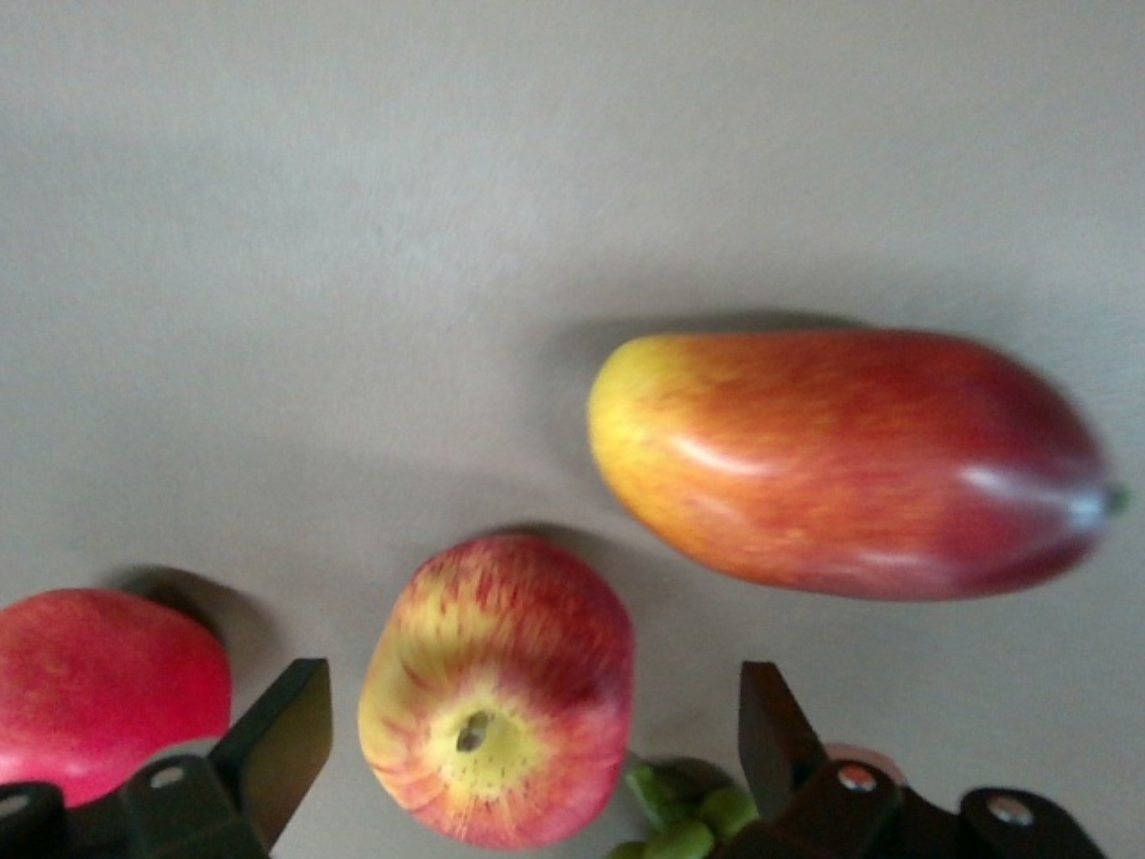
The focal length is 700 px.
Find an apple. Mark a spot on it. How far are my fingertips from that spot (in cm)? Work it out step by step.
Where the fingertips would meet: pixel (534, 699), depth ≈ 16.4 cm
Apple: pixel (498, 714), depth ≈ 15.8 cm
Ahead = object depth - fingertip depth = 15.8 - 16.4 = -0.6 cm
Right of the fingertips ≈ -0.8 cm
Down from the fingertips ≈ 0.1 cm
Total distance = sqrt(ahead^2 + right^2 + down^2) = sqrt((-0.6)^2 + (-0.8)^2 + 0.1^2) = 1.0 cm
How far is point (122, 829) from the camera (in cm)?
9.7
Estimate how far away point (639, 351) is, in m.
0.167
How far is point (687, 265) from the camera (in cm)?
19.1
